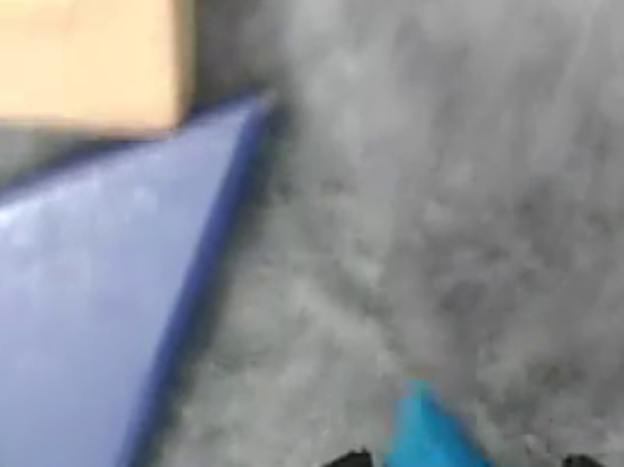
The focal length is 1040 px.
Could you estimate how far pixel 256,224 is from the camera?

~115 millimetres

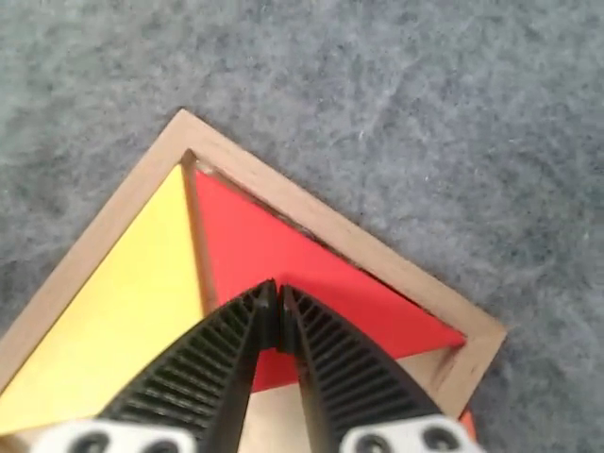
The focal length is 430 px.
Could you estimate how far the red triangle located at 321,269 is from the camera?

~127 millimetres

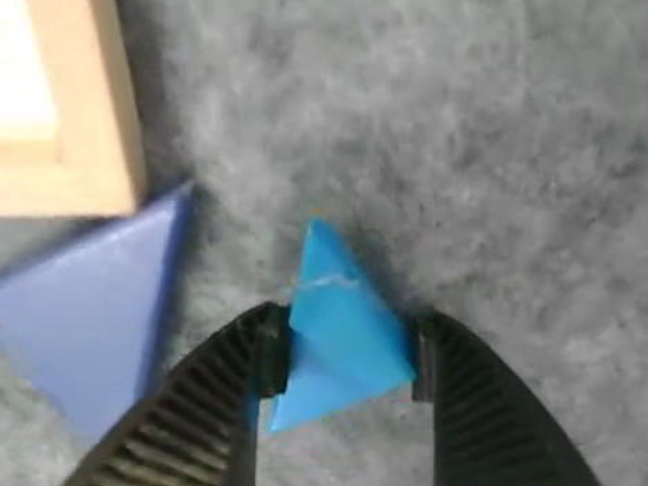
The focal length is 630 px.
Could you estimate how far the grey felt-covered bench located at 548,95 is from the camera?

~96 millimetres

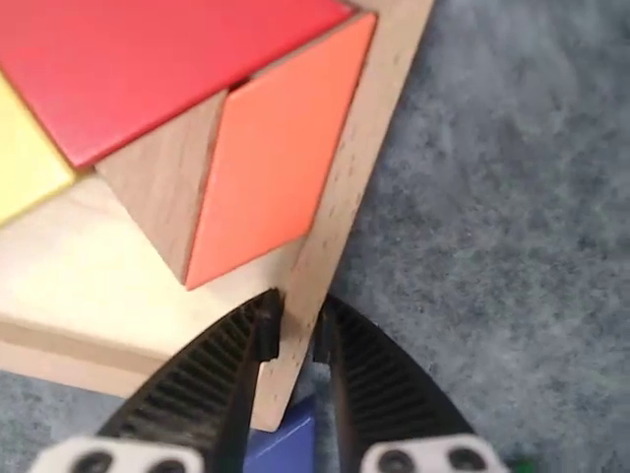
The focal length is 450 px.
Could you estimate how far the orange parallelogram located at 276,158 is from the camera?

~96 millimetres

